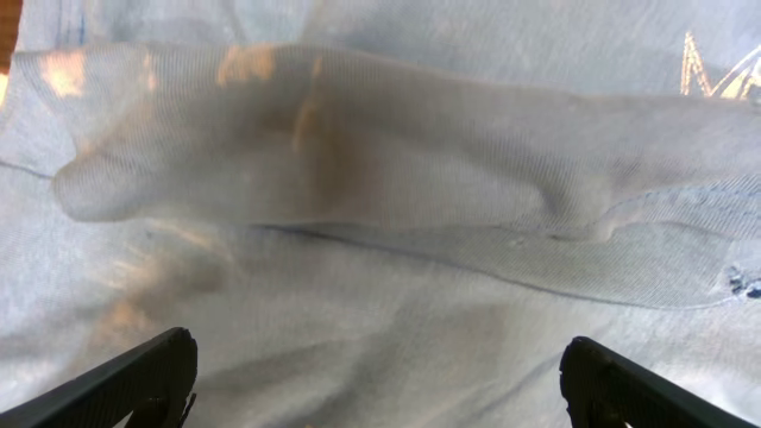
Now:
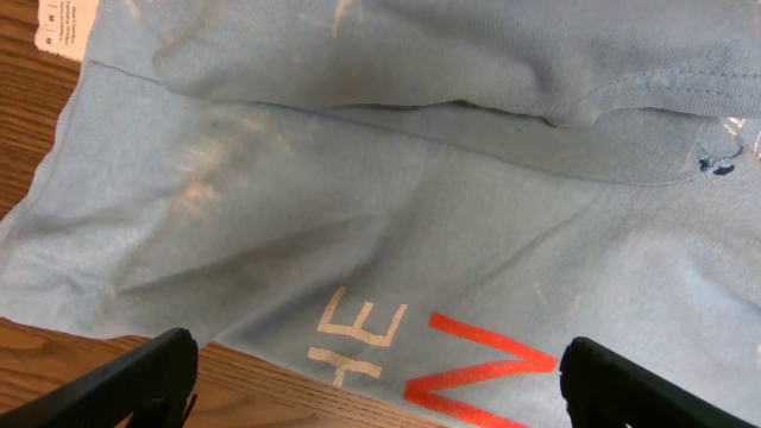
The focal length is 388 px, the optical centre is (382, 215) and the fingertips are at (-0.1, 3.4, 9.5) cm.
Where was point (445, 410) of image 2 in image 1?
out of view
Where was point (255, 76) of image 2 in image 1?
[190, 198]
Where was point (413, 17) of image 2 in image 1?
[394, 129]
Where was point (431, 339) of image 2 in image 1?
out of view
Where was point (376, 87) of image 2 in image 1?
[348, 208]
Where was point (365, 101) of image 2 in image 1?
[335, 221]
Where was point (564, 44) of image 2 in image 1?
[581, 169]
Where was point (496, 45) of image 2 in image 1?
[497, 165]
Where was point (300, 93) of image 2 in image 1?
[252, 212]
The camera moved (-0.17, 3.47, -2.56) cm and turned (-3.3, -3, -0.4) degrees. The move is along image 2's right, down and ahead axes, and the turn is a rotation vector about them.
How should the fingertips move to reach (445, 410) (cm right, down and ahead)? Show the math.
In image 1: out of view, so can't triangulate
Depth ≈ 17.6 cm
Right of the camera = (x − centre x) × depth / focal length = (445 − 382) × 17.6 / 388 = 2.9 cm
Down from the camera = (y − centre y) × depth / focal length = (410 − 215) × 17.6 / 388 = 8.8 cm
Offset = (right, down, depth) − fingertips = (2.9, 8.8, 17.6) − (-0.1, 3.4, 9.5) = (3.0, 5.4, 8.1) cm
Would closing now pinch that exact spot? no
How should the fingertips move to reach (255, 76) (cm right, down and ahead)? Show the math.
In image 1: (190, 198)
Lens distortion: small
Corrected for the turn = (190, 198) rotated by (3.3, 3, 0.4) degrees = (214, 175)
Shift in y = 175 − 76 = 99 px
Pixels from centre = 175 − 215 = -40 px
Depth = (focal length × move down − pixels from centre × move ahead) / shift = (388 × 3.47 − (-40) × (-2.56)) / 99 = (1346.36 − 102.4) / 99 = 1243.96 / 99 = 12.6 cm
Right of the camera = (x − centre x) × depth / focal length = (255 − 382) × 12.6 / 388 = -4.1 cm
Down from the camera = (y − centre y) × depth / focal length = (76 − 215) × 12.6 / 388 = -4.5 cm
Offset = (right, down, depth) − fingertips = (-4.1, -4.5, 12.6) − (-0.1, 3.4, 9.5) = (-4.0, -7.9, 3.1) cm
Would closing now pinch that exact spot? no
